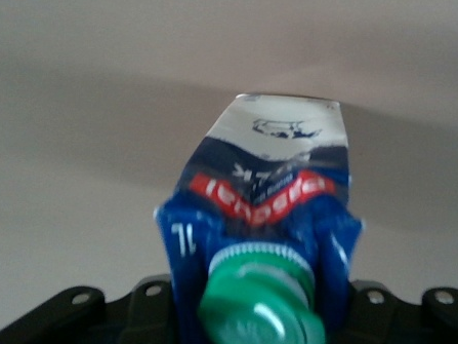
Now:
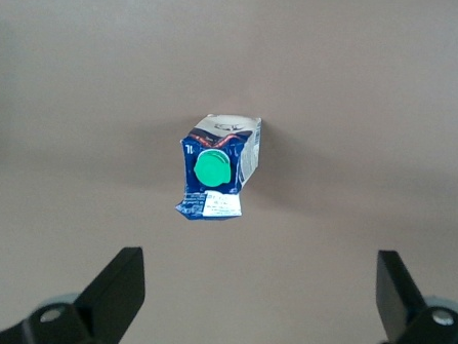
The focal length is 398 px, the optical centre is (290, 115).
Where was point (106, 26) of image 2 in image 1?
out of view
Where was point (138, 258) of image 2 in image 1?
on the gripper
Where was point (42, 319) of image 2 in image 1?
on the gripper
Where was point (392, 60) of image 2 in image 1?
out of view
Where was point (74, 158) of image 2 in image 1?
[8, 164]
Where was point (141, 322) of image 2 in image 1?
out of view
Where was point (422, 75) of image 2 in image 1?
out of view
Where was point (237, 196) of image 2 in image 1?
out of view
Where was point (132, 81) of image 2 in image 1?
[87, 30]
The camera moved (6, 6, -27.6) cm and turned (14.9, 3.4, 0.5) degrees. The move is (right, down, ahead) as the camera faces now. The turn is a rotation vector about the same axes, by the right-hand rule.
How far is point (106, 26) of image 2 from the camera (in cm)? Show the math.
Match in image 1: out of view, so can't triangulate
Depth: about 53.8 cm
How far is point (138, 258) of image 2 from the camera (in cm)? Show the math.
Match in image 1: it moves with the camera, so can't triangulate
Depth: about 14.5 cm
